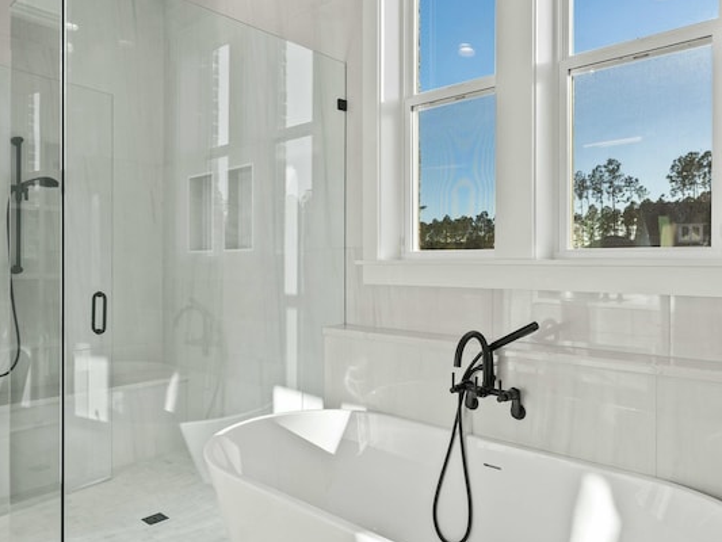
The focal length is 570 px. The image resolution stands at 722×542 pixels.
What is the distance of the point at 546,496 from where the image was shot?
176 centimetres

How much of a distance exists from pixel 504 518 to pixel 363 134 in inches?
63.2

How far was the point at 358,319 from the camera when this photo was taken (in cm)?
257

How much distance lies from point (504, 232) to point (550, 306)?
0.32 m

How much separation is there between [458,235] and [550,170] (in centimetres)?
47

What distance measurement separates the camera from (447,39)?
238 cm

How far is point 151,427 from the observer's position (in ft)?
6.66

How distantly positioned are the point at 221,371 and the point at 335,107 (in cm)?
125

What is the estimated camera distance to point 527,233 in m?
2.02

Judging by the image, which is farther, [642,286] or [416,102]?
[416,102]

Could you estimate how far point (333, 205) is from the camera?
8.39ft

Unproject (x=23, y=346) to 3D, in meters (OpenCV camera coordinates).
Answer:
(-1.26, 0.28, 2.19)

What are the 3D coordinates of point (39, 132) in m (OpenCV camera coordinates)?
(-1.15, -0.50, 2.08)

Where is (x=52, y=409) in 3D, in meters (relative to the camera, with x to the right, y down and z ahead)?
(-1.08, 0.48, 2.04)

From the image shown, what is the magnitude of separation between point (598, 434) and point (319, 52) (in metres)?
1.94

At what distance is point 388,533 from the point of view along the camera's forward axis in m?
2.08

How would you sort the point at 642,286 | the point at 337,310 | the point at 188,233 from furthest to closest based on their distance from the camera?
the point at 337,310 → the point at 188,233 → the point at 642,286

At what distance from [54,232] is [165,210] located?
1.22 ft

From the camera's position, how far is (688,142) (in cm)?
174

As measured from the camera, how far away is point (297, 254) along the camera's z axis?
244 centimetres

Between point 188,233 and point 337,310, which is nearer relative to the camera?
point 188,233

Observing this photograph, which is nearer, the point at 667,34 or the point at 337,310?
the point at 667,34

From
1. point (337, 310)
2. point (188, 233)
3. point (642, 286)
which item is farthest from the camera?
point (337, 310)
